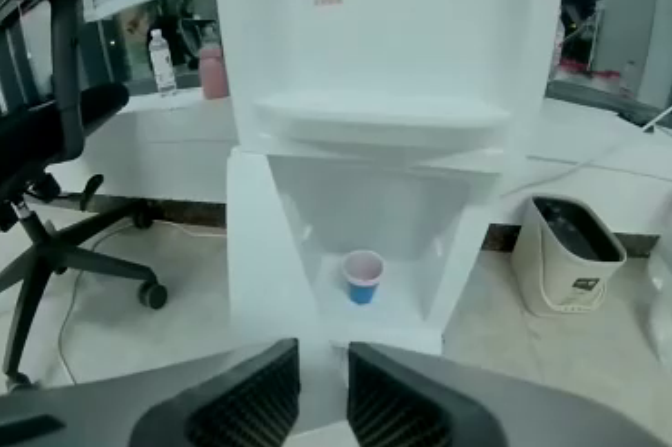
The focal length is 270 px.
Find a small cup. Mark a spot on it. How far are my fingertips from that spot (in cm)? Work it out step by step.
Where the fingertips would meet: at (313, 329), depth ≈ 10.7 cm
Small cup: at (362, 268), depth ≈ 47.0 cm
Ahead = object depth - fingertip depth = 47.0 - 10.7 = 36.3 cm
Right of the fingertips ≈ 6.3 cm
Down from the fingertips ≈ 6.4 cm
Total distance = √(ahead² + right² + down²) = √(36.3² + 6.3² + 6.4²) = 37.4 cm
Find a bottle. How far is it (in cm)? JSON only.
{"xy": [160, 57], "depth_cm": 72.7}
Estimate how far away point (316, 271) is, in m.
0.544
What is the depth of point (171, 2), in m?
0.810
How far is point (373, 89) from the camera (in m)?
0.248
